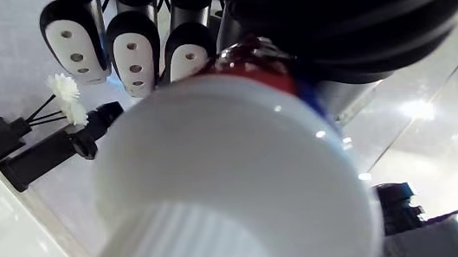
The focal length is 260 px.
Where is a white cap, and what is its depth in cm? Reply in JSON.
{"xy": [239, 211], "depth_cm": 4.7}
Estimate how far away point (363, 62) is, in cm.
6.1
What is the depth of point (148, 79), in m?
0.11
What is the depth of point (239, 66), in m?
0.06
